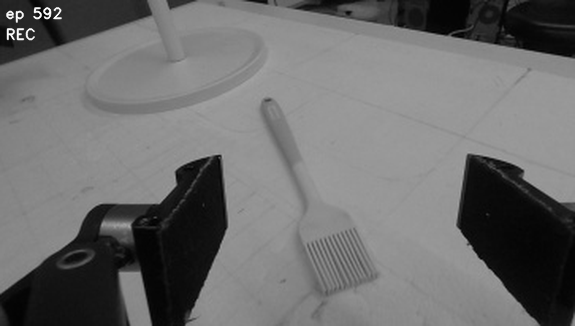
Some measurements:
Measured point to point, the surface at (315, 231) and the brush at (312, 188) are 3.7 cm apart.
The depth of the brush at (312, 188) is 21.8 cm.
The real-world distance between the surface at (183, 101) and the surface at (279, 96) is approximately 9.3 cm.
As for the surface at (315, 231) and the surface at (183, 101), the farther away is the surface at (183, 101).
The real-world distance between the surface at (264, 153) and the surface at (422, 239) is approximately 13.0 cm.
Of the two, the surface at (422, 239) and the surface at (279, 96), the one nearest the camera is the surface at (422, 239).
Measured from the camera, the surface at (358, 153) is 24.5 cm away.
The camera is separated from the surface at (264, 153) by 26.1 cm.
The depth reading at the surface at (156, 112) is 33.9 cm.
